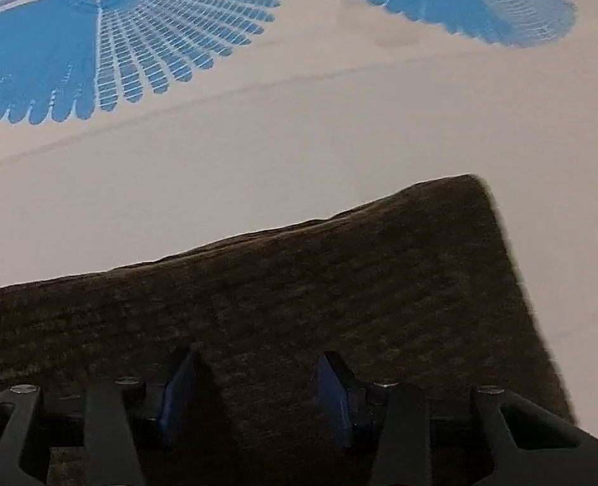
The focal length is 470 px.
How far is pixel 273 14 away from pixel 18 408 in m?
0.28

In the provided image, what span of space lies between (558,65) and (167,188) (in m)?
0.29

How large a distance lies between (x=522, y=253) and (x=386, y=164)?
8.0 cm

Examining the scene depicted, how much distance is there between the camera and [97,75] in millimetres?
242

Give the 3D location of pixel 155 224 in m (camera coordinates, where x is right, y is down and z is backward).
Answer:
(-0.062, -0.008, -0.199)

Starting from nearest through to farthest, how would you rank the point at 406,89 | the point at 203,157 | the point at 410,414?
1. the point at 410,414
2. the point at 203,157
3. the point at 406,89

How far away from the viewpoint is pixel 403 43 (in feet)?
0.93

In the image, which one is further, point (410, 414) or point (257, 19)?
point (257, 19)

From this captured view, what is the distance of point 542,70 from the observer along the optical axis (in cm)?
29.3

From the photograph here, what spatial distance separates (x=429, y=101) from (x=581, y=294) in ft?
0.44

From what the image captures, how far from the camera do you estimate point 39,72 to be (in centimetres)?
24.0

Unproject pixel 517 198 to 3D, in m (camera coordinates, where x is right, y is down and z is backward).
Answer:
(0.114, -0.023, -0.229)

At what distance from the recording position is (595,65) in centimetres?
31.3

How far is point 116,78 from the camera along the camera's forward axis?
0.24 metres

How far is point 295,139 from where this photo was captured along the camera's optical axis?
231 millimetres

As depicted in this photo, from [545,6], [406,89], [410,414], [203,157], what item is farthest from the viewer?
[545,6]

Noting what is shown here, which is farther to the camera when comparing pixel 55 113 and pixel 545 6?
pixel 545 6

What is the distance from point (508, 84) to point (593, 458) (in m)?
0.27

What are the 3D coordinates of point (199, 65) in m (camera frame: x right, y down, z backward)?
(-0.055, -0.101, -0.252)

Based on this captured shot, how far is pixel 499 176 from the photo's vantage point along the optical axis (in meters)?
0.23

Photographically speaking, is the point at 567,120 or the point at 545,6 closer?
the point at 567,120

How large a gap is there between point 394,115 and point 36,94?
20.1 cm

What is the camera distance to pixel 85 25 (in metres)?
0.27
